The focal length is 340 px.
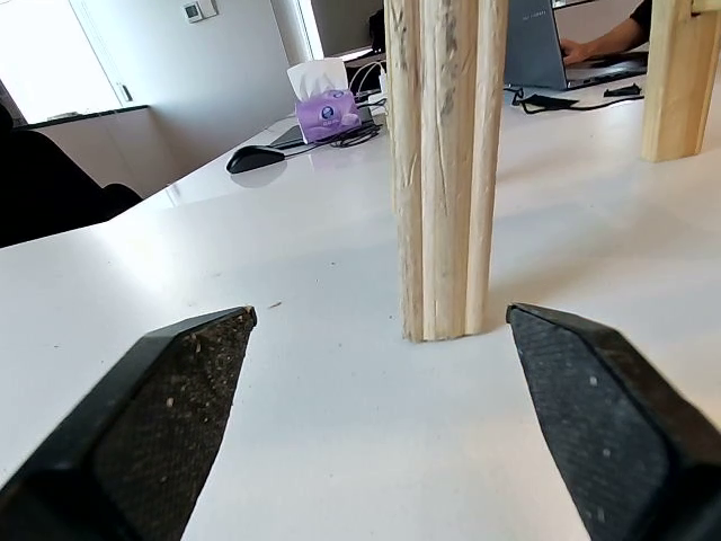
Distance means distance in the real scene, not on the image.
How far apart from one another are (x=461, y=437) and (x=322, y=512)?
0.052 m

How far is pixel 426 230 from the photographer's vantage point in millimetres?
146

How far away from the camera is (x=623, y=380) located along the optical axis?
0.057 metres

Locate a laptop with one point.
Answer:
(534, 51)

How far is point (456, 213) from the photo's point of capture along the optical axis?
0.463 ft

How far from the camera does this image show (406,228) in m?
0.149

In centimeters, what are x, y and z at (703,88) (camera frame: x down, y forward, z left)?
(-16.4, 26.8, -26.9)

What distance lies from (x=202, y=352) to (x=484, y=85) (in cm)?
12.6

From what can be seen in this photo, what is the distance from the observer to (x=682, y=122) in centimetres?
28.2

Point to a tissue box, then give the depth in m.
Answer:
(326, 102), 0.661 m

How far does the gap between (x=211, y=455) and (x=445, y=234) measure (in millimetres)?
114

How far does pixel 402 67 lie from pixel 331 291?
0.134 metres

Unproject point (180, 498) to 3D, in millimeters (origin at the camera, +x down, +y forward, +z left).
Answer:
(39, 65, 36)

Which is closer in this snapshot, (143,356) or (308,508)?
(143,356)

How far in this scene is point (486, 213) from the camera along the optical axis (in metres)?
0.143

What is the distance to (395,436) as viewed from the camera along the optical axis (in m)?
0.126

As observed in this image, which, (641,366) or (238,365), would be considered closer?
(641,366)

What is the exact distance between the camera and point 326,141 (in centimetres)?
69.2

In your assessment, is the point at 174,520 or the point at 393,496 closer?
the point at 174,520

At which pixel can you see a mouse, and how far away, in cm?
(256, 157), 65.3 cm
